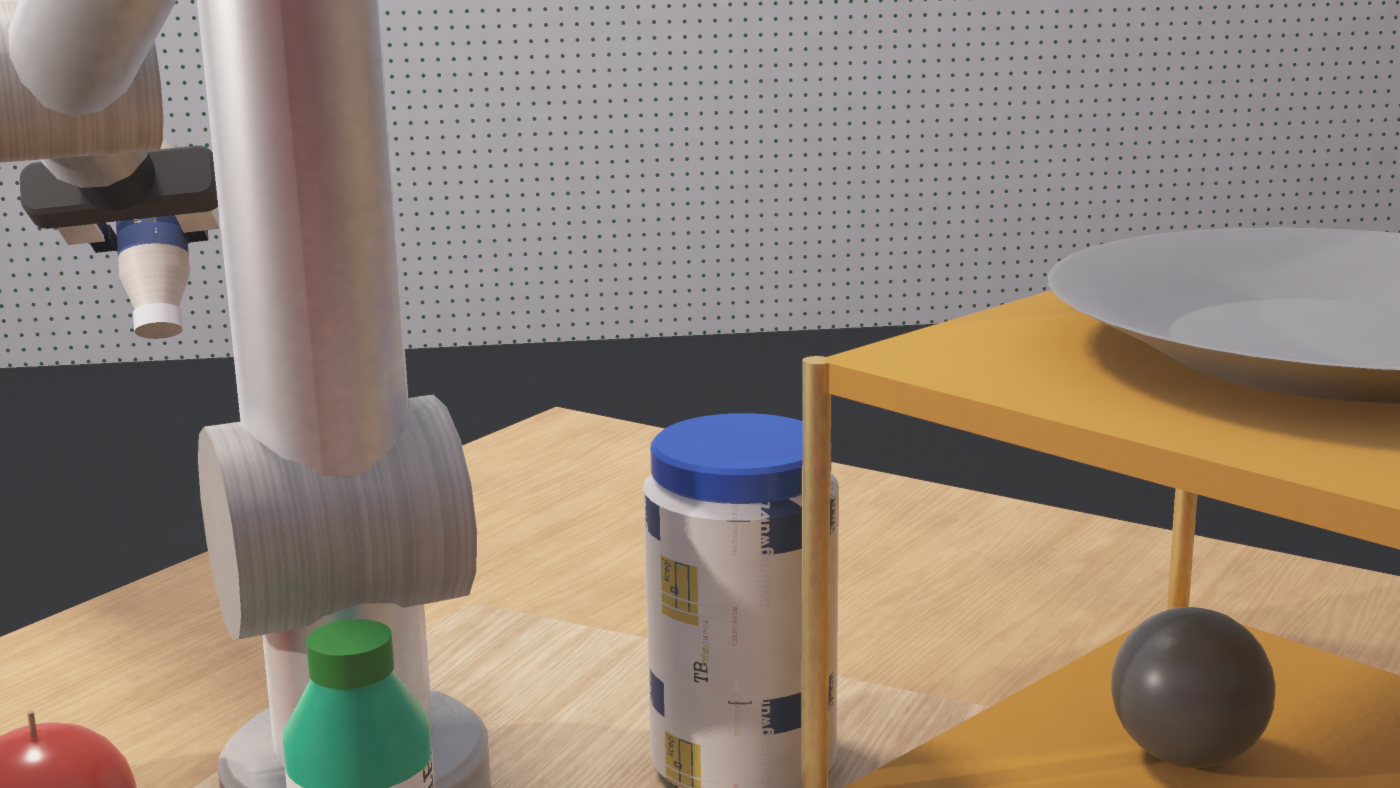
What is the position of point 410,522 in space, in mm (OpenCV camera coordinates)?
(-110, 49, 650)

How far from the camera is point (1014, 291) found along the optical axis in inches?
165.88

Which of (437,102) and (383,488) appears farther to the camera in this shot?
(437,102)

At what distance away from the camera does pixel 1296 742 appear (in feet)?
2.433

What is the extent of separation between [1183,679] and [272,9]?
435 millimetres

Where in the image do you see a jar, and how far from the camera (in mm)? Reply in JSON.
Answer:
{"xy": [730, 602], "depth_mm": 689}

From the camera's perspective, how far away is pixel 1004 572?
95.6 cm

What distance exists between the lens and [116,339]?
13.044 feet

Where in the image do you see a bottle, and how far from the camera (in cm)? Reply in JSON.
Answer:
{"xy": [356, 715], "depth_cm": 59.9}

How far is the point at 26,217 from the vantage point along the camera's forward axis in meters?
3.870

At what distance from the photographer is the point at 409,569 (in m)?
0.656

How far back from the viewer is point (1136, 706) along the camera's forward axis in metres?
0.704

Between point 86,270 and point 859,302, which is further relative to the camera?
point 859,302

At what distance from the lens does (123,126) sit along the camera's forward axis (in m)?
0.902

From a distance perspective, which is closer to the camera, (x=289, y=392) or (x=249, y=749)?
(x=289, y=392)

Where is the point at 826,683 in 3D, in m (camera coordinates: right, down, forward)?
(0.050, 0.115, 0.680)

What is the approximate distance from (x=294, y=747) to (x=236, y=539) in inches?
3.12

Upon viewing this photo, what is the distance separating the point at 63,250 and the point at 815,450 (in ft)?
11.802

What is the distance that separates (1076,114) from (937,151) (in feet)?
1.142
